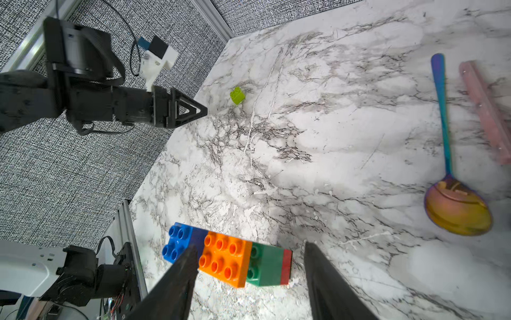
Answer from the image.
Operator: If I'm the end effector, what's the offset to the spoon at (x=445, y=138) from my fingertips?
a: right 21 centimeters, up 2 centimeters, forward 12 centimeters
b: left 21 centimeters, up 2 centimeters, forward 12 centimeters
Robot: a
Operator: How much more forward travel do the fingers need to be level with the orange block at (x=225, y=260)?
a: 2 centimeters
b: 4 centimeters
Robot: b
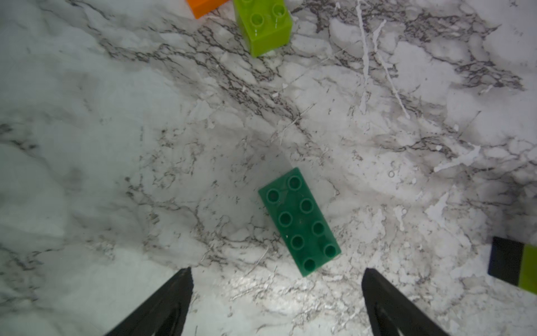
Operator: If I'm the end effector, what's the offset to the lime brick at (x=264, y=26) from my fingertips?
a: left 1 centimeter, up 11 centimeters, forward 9 centimeters
b: left 1 centimeter, down 11 centimeters, forward 9 centimeters
Robot: a
Operator: How much more forward travel do the fingers need to be level with the dark green brick at (x=299, y=223)?
a: 5 centimeters
b: 4 centimeters
Robot: b
